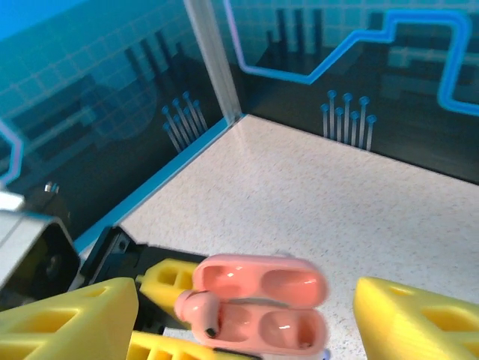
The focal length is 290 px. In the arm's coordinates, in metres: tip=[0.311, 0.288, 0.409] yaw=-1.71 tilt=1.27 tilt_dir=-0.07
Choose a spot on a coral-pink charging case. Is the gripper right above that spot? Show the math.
Coral-pink charging case: pixel (292, 329)
Going straight down, the gripper lands at: (271, 342)
Gap right in the image ≈ 0.009 m
Gap up in the image ≈ 0.005 m
Image right, in the arm's axes = (cos(yaw), sin(yaw)) = (cos(-1.71), sin(-1.71)) = (-0.139, -0.990)
Image up, in the arm's axes = (-sin(yaw), cos(yaw)) = (0.990, -0.139)
Move = gap right · image right + gap up · image up = 0.009 · (-0.139, -0.990) + 0.005 · (0.990, -0.139) = (0.004, -0.010) m
New position = tip + move = (0.311, 0.288) + (0.004, -0.010) = (0.315, 0.278) m
Length of the move = √(0.004² + (-0.010)²) = 0.011 m
Lined up (within 0.02 m)? 0.011 < 0.02, so yes
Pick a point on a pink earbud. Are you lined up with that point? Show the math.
Pink earbud: pixel (197, 309)
Going straight down, the gripper lands at: (271, 342)
Gap right in the image ≈ -0.030 m
Gap up in the image ≈ 0.012 m
Image right, in the arm's axes = (cos(yaw), sin(yaw)) = (cos(-1.71), sin(-1.71)) = (-0.139, -0.990)
Image up, in the arm's axes = (-sin(yaw), cos(yaw)) = (0.990, -0.139)
Move = gap right · image right + gap up · image up = -0.030 · (-0.139, -0.990) + 0.012 · (0.990, -0.139) = (0.016, 0.028) m
New position = tip + move = (0.311, 0.288) + (0.016, 0.028) = (0.327, 0.316) m
Length of the move = √(0.016² + 0.028²) = 0.032 m
Lined up (within 0.02 m)? 0.032 ≥ 0.02, so no
